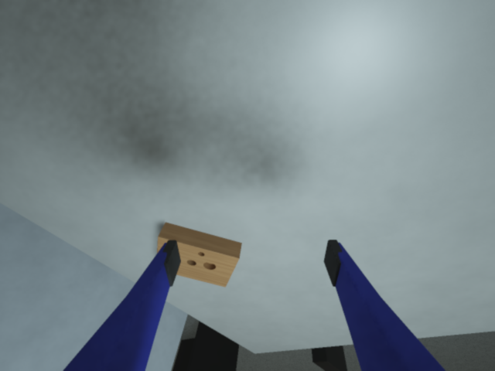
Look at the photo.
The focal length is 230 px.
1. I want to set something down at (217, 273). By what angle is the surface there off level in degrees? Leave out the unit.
0
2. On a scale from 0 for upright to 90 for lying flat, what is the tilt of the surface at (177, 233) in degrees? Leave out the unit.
0
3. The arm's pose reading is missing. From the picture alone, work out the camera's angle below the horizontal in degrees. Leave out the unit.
51
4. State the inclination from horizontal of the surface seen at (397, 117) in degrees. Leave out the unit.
0
